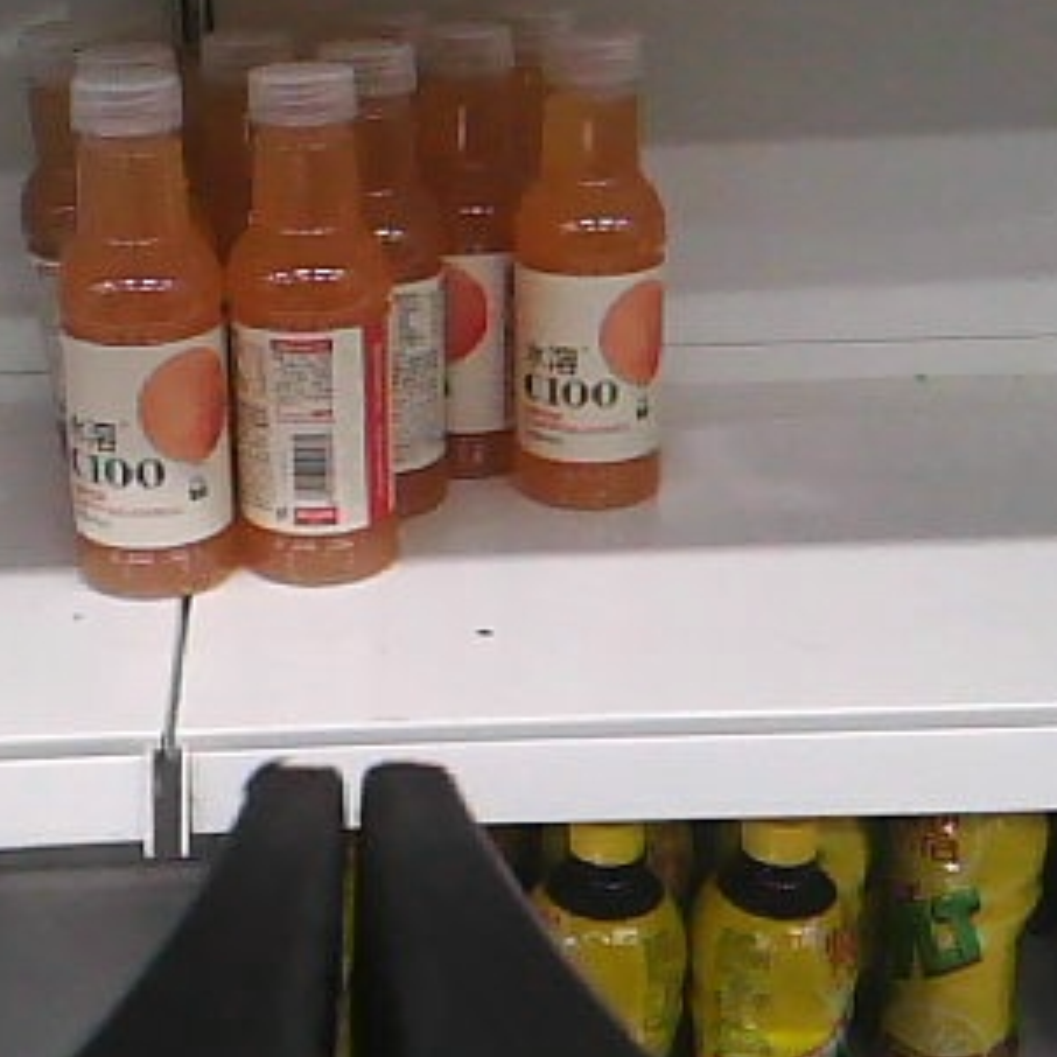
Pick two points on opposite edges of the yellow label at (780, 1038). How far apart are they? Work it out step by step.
Physical size: about 5.5 cm
Edges: (699, 1031), (839, 1044)
Size in pixels = sqrt((839 - 699)^2 + (1044 - 1031)^2) = 141 px
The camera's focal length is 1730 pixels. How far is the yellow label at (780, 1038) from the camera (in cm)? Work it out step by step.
Depth = focal length * physical size / size in pixels = 1730 * 5.5 / 141 = 67.5 cm
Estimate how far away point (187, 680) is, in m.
0.612
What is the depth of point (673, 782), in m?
0.575
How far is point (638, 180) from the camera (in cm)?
70.7
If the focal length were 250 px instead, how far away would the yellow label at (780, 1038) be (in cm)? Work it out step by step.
Depth = focal length * physical size / size in pixels = 250 * 5.5 / 141 = 9.8 cm
